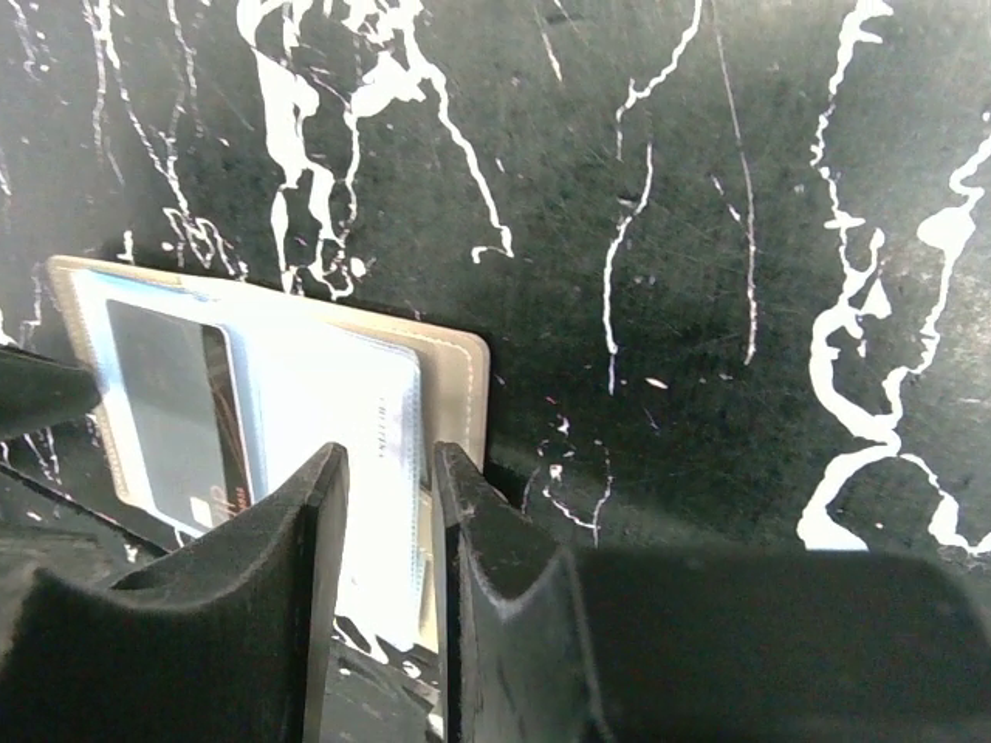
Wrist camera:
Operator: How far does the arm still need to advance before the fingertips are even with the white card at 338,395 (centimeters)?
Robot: ~3.1 centimeters
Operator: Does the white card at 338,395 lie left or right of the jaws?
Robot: left
